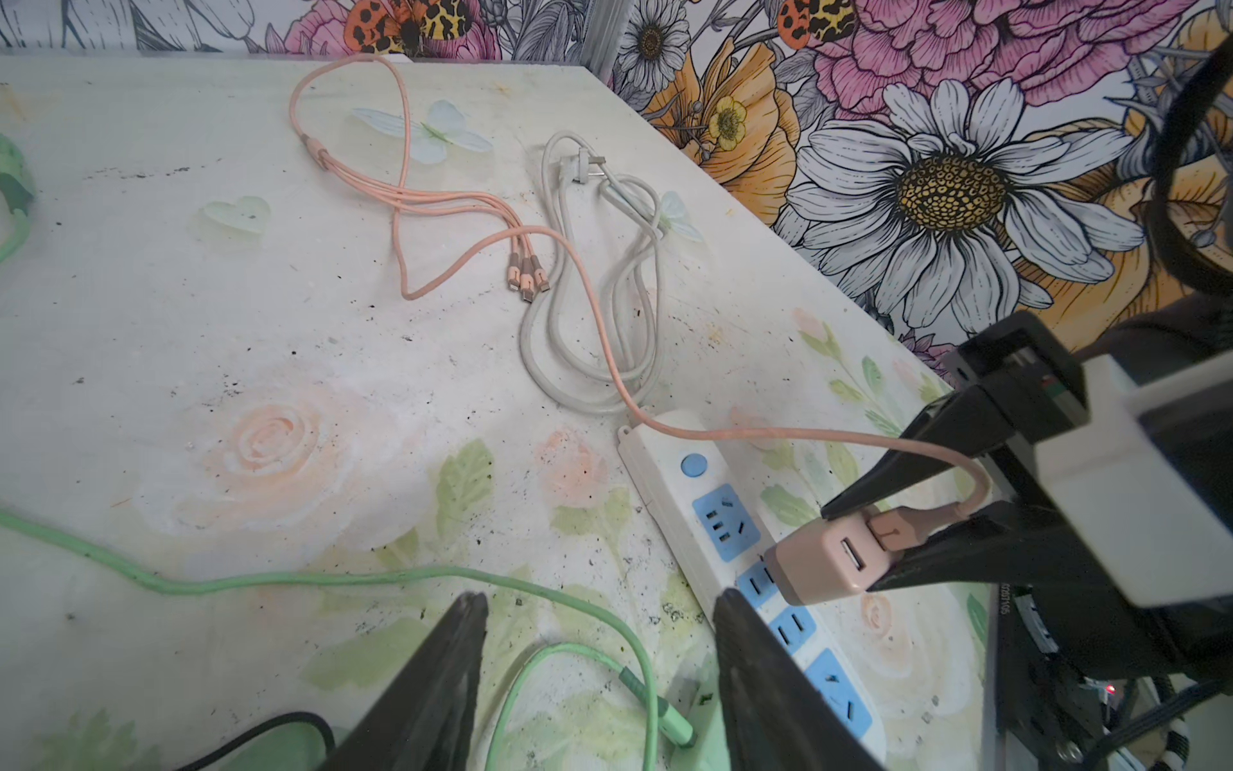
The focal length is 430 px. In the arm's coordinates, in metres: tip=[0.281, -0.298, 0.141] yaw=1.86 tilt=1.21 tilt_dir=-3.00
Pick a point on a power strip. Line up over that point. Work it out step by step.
Power strip: at (717, 534)
Spot straight below the gripper: (490, 697)
Error right in the image ≈ 0.109 m
Error up in the image ≈ 0.070 m
Image right, in the arm's axes = (cos(yaw), sin(yaw)) = (cos(1.86), sin(1.86)) = (-0.285, 0.958)
Image up, in the arm's axes = (-sin(yaw), cos(yaw)) = (-0.958, -0.285)
Move = error right × image right + error up × image up = 0.109 × (-0.285, 0.958) + 0.070 × (-0.958, -0.285) = (-0.098, 0.084) m
Target = tip + move = (0.281, -0.298) + (-0.098, 0.084) = (0.183, -0.214) m
Distance to move = √((-0.098)² + 0.084²) = 0.129 m
Already lined up (within 0.02 m)? 0.129 ≥ 0.02, so no
